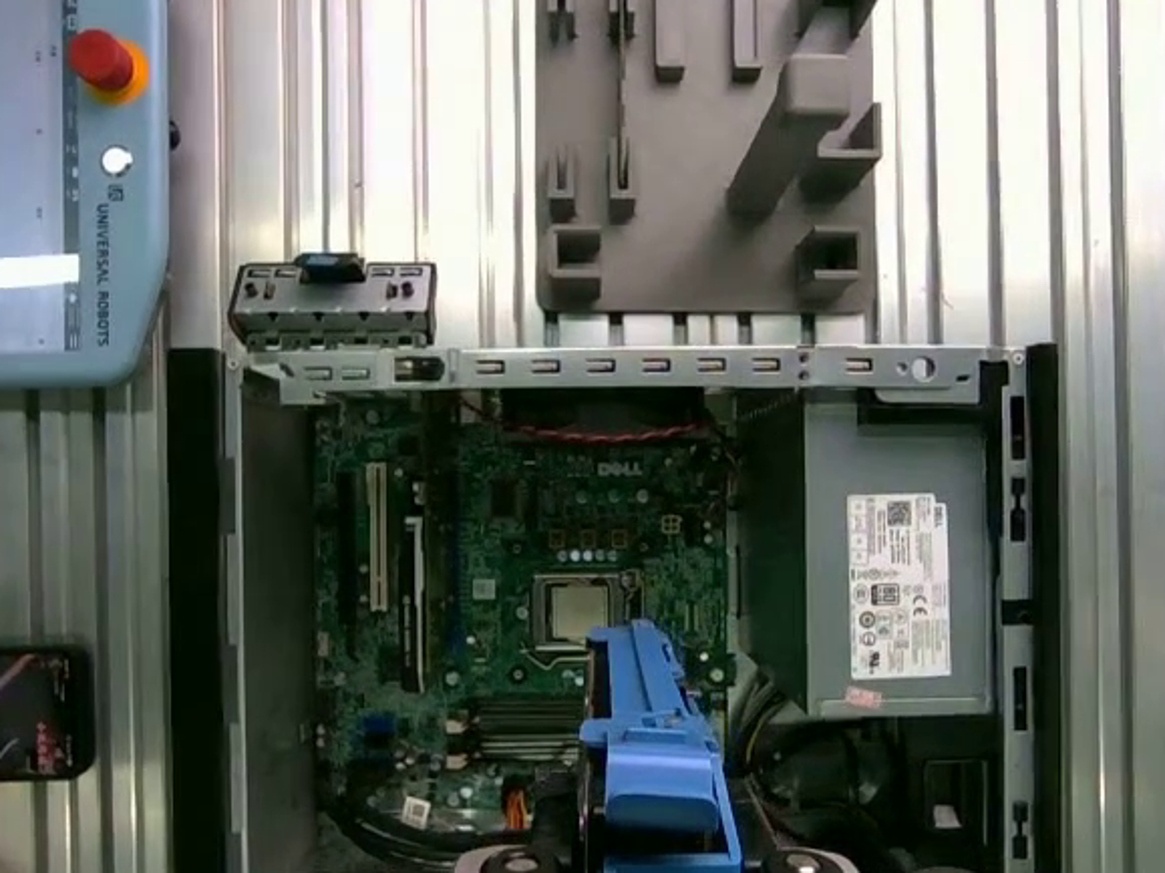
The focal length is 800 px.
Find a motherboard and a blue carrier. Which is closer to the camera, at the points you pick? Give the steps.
Motherboard: pixel (540, 584), depth ≈ 46.7 cm
Blue carrier: pixel (654, 775), depth ≈ 12.1 cm
Depths: 12.1 < 46.7
Answer: blue carrier
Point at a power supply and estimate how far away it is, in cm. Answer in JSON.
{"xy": [892, 584], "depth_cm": 33.4}
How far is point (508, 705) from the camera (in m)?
0.467
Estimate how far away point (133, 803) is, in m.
0.483
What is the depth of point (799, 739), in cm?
48.0
